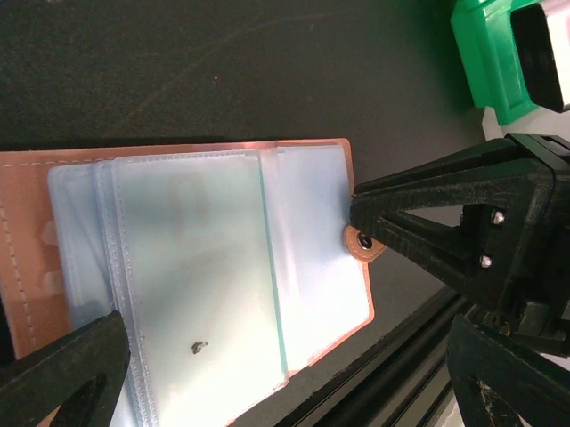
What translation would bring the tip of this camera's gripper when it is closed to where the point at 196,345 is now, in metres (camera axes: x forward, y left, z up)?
(0.017, 0.029, -0.009)

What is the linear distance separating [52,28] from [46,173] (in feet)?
0.131

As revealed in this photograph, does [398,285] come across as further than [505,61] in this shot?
No

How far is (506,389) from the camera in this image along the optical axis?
0.231ft

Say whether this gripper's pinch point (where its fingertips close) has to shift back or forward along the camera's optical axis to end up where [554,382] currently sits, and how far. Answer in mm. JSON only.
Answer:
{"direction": "back", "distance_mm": 36}

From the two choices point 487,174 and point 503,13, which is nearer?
point 487,174

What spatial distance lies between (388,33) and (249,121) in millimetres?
145

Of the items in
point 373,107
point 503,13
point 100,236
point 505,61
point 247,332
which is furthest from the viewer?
point 505,61

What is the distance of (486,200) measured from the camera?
137mm

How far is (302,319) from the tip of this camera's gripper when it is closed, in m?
0.058

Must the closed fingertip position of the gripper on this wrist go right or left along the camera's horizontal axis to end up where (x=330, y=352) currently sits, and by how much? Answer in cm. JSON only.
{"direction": "right", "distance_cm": 2.3}

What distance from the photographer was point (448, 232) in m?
0.172

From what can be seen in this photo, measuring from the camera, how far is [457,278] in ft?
0.511

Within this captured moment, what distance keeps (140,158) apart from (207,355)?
0.066 meters

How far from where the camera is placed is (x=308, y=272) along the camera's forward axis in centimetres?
15.5

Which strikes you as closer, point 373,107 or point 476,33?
point 373,107

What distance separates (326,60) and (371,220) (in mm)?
86

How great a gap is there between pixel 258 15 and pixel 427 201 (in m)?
0.107

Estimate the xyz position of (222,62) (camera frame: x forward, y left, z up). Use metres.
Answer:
(0.133, 0.024, 0.059)

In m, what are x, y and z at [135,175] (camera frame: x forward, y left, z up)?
(0.099, 0.043, 0.011)

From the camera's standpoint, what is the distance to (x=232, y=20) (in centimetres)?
13.7

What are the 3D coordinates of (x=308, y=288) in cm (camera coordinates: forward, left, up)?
(15.5, -1.0, -3.2)

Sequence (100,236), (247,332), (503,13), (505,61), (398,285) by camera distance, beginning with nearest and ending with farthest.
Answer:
(100,236) → (247,332) → (398,285) → (503,13) → (505,61)

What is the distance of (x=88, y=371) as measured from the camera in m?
0.077

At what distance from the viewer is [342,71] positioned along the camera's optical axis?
19.1 cm

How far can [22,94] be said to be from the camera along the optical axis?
88mm

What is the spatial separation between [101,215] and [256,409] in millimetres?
102
